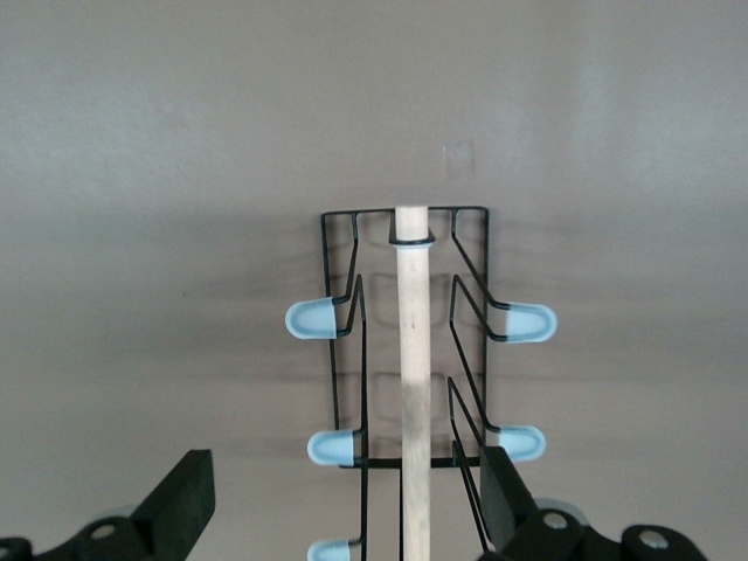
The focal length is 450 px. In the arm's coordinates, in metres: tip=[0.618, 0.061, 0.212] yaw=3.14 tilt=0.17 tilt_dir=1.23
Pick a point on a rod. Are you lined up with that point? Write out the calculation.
Rod: pixel (411, 375)
Spot straight below the gripper: (379, 295)
Error right in the picture ≈ 0.024 m
Error up in the picture ≈ 0.011 m (as if seen from straight overhead; perspective puts the point's pixel below the landing spot)
Picture right, in the arm's axes = (cos(yaw), sin(yaw)) = (cos(3.14), sin(3.14)) = (-1.000, 0.002)
Picture up, in the arm's axes = (-sin(yaw), cos(yaw)) = (-0.002, -1.000)
Move = error right × picture right + error up × picture up = 0.024 × (-1.000, 0.002) + 0.011 × (-0.002, -1.000) = (-0.024, -0.011) m
Target = tip + move = (0.618, 0.061) + (-0.024, -0.011) = (0.594, 0.050) m
Distance to move = √((-0.024)² + (-0.011)²) = 0.026 m
Lined up (within 0.02 m)? 0.026 ≥ 0.02, so no
